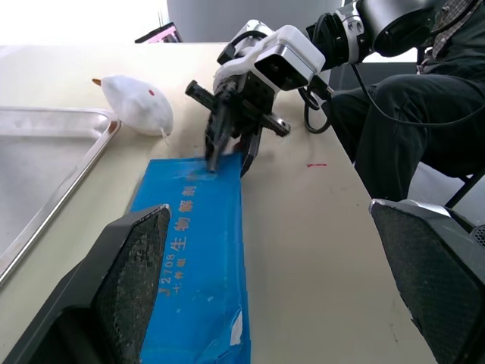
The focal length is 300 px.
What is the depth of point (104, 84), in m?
0.291
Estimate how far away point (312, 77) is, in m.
0.262
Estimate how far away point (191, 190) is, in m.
0.235
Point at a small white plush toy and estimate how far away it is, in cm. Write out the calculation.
Location: (139, 104)
Edges: (101, 87), (173, 122)
Size in the image = √((173 - 101)² + (122 - 87)²) = 80 px
True size ≈ 7.8 cm
Depth = focal length · true size / size in the image = 300 · 7.8 / 80 = 29.2 cm
